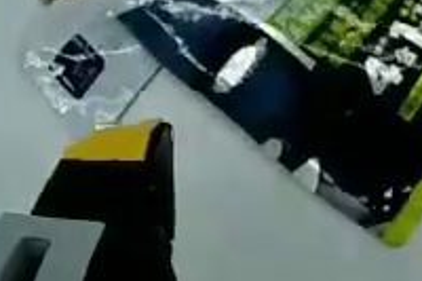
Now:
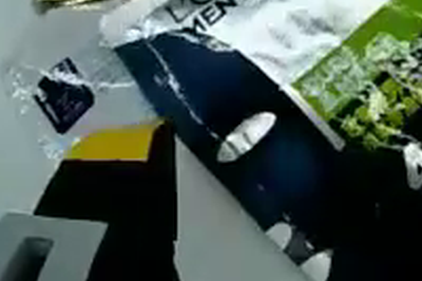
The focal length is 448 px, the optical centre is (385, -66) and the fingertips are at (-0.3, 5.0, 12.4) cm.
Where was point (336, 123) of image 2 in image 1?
[305, 48]
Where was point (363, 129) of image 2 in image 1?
[328, 50]
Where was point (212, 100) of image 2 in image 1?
[204, 46]
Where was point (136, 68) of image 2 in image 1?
[138, 30]
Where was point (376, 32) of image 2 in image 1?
out of view
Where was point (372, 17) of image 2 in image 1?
out of view
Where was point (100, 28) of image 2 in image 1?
[102, 4]
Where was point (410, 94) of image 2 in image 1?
[363, 18]
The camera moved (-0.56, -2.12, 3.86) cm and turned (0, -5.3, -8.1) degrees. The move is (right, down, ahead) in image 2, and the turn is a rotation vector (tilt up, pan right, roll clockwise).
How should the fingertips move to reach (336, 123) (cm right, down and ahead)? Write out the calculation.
In image 1: (305, 48)
Lens distortion: too large to triangulate
Depth ≈ 14.2 cm
Right of the camera ≈ -1.7 cm
Down from the camera ≈ 6.4 cm
Offset = (right, down, depth) − fingertips = (-1.7, 6.4, 14.2) − (-0.3, 5.0, 12.4) = (-1.4, 1.4, 1.8) cm
Is that point where the fingertips would close? no
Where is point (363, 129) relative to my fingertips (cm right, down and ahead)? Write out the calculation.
In image 1: (328, 50)
Lens distortion: too large to triangulate
Depth ≈ 14.2 cm
Right of the camera ≈ -0.7 cm
Down from the camera ≈ 6.6 cm
Offset = (right, down, depth) − fingertips = (-0.7, 6.6, 14.2) − (-0.3, 5.0, 12.4) = (-0.4, 1.6, 1.8) cm
Is that point where the fingertips would close? no
